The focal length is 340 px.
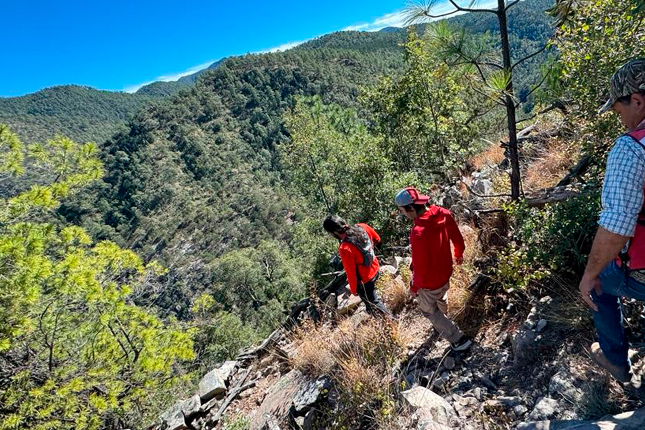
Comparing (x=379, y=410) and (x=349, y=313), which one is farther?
(x=349, y=313)

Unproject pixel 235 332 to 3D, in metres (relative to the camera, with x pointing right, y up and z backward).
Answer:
(-5.78, -7.83, -22.80)

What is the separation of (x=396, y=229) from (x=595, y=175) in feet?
17.1

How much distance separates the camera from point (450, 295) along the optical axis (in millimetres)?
3391

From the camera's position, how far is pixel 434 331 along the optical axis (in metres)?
3.35

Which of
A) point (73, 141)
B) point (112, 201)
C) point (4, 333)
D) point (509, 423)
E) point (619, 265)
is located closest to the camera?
point (619, 265)

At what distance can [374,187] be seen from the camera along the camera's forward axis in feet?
31.7

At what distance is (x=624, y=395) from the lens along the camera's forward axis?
1840 millimetres

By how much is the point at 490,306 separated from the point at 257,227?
57420mm

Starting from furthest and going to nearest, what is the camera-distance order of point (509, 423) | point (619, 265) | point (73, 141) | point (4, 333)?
point (73, 141), point (4, 333), point (509, 423), point (619, 265)

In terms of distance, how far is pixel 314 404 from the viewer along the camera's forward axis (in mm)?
3168

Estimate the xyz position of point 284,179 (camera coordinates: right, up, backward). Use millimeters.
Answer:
(-7589, 7036, -68438)

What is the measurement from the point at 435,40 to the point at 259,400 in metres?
4.31

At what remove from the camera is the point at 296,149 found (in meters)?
16.4

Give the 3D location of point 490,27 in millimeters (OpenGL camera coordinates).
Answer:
(1601, 1792, -3279)

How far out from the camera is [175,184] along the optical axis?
76125 millimetres

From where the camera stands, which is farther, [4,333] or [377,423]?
[4,333]

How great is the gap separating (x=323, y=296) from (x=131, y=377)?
12.6 feet

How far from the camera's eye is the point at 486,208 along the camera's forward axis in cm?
431

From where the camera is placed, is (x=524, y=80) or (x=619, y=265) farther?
(x=524, y=80)

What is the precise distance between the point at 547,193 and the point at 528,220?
2.71ft

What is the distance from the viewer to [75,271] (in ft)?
17.1

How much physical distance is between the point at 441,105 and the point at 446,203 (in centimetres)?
541
